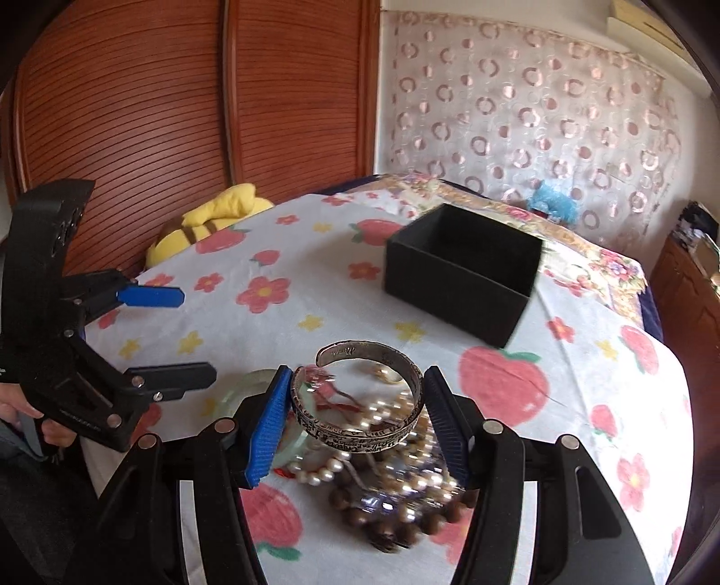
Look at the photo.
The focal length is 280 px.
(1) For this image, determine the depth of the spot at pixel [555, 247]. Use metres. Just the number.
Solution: 0.944
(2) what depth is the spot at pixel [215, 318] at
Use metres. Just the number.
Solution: 0.234
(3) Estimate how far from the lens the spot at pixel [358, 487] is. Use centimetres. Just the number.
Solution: 12.3
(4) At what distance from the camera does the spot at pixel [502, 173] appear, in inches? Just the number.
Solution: 65.4
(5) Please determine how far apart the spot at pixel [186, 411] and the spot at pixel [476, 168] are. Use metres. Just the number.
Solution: 2.178
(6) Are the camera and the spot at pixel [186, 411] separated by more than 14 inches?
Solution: No
